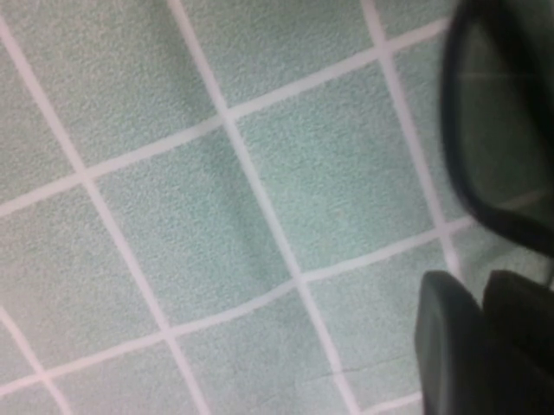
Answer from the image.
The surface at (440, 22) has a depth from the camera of 123mm.
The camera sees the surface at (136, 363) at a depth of 152mm.
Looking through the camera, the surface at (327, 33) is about 123mm away.
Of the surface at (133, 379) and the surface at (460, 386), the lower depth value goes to the surface at (460, 386).
